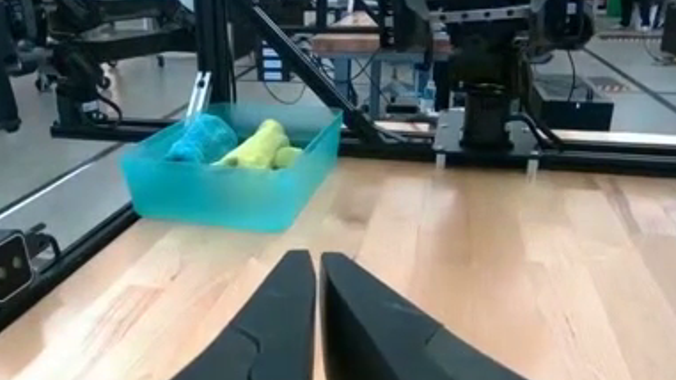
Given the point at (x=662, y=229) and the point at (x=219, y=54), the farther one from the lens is the point at (x=219, y=54).
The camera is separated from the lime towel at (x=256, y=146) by 0.66 m.
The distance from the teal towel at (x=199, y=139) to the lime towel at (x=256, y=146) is 0.07 m.
